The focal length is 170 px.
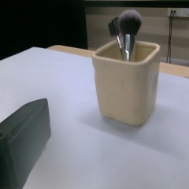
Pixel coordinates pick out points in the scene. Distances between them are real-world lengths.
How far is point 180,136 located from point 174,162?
0.045 m

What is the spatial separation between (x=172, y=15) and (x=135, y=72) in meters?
1.285

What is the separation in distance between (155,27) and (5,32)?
1.076 m

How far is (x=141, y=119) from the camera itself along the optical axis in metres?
0.251

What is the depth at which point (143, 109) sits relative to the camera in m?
0.242

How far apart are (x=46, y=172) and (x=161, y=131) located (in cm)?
16.7

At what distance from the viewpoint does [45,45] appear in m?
1.162

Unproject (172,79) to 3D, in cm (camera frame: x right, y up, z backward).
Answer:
(17.2, 3.2, -35.9)

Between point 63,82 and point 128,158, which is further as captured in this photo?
point 63,82

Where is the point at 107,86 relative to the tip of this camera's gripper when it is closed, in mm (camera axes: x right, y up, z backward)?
(-1, 17, -130)

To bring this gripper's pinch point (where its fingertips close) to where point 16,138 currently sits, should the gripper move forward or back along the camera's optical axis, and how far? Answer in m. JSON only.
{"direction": "back", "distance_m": 0.045}

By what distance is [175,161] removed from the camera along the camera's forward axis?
204 millimetres

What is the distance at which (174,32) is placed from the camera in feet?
4.270

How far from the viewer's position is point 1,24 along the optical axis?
91.7cm

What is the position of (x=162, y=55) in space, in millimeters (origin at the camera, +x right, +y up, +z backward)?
(600, 343, -1452)

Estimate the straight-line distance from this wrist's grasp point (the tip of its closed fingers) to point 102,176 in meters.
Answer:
0.131

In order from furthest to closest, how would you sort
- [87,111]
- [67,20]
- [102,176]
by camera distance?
1. [67,20]
2. [87,111]
3. [102,176]

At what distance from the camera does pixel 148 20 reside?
1.364 meters

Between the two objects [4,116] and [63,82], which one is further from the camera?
[63,82]

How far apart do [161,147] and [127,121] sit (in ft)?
0.198

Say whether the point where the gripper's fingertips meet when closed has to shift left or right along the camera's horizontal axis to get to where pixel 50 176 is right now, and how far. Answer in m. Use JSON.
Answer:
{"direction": "left", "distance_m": 0.073}

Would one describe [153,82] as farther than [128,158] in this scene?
Yes

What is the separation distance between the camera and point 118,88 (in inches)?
9.04

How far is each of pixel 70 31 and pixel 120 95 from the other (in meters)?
1.175

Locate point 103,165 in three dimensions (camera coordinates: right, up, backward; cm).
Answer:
(1.2, -9.0, -21.5)

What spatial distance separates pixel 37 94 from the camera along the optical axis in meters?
0.377

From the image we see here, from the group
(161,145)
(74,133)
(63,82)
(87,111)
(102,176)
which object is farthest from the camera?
(63,82)
